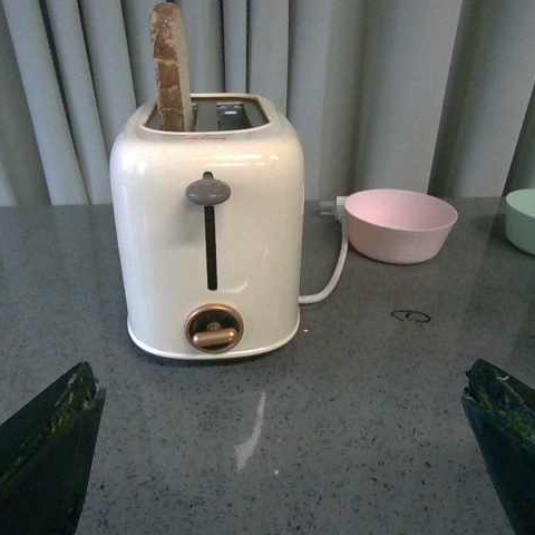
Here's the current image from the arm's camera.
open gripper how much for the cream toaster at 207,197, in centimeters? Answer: 11.6 cm
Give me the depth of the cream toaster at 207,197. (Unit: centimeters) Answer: Around 22.9 cm.
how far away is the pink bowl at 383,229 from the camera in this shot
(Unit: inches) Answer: 17.1 in.
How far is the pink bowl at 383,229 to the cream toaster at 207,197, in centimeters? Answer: Looks like 26.1 cm.
